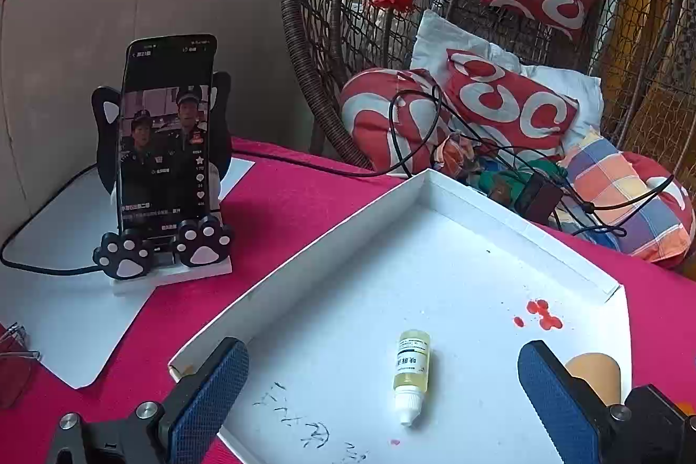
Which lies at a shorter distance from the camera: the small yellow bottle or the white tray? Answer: The small yellow bottle
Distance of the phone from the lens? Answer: 17.5 centimetres
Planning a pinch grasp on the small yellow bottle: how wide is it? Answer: 2.0 centimetres
